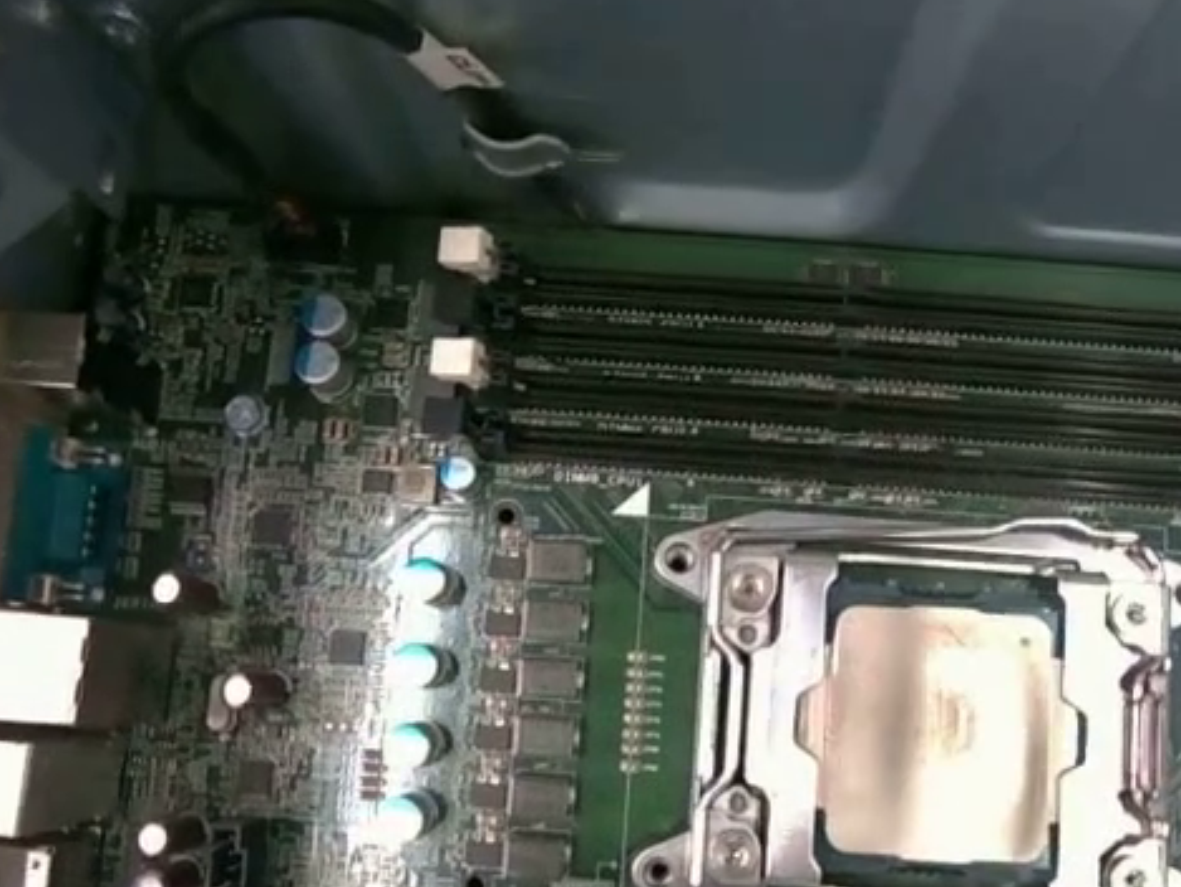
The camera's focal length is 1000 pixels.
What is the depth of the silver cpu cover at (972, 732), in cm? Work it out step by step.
Actual size: about 8.3 cm
Endpoints: (697, 725), (1165, 738)
Size in the image = sqrt((1165 - 697)^2 + (738 - 725)^2) = 468 px
Depth = focal length * actual size / size in the image = 1000 * 8.3 / 468 = 17.7 cm
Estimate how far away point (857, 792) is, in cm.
17.2
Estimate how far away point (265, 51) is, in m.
0.145
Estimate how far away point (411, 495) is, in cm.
18.1
